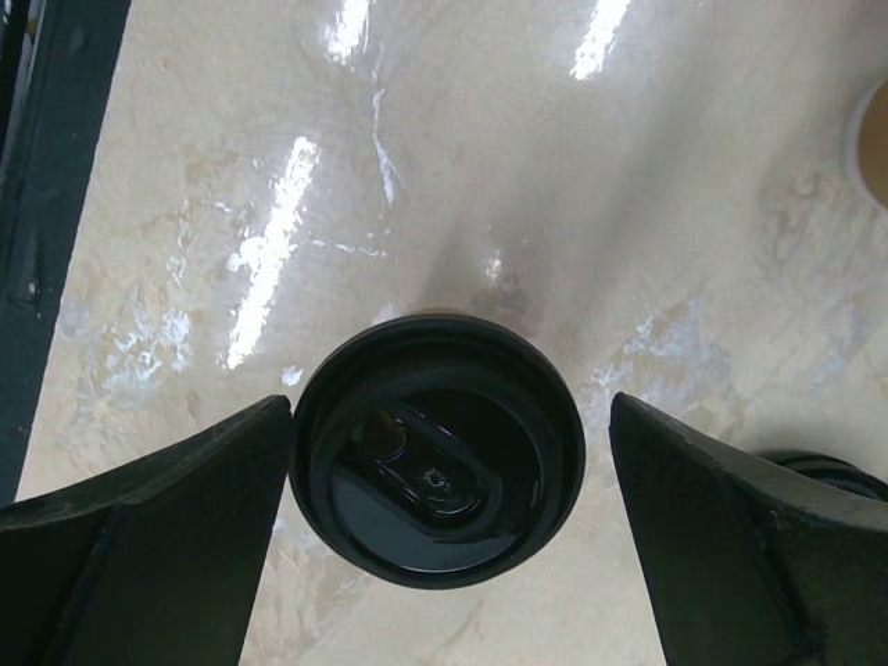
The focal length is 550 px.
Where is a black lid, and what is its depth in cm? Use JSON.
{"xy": [439, 458], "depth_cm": 14.7}
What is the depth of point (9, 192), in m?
0.233
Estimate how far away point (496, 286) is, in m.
0.247
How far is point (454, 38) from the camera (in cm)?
22.3
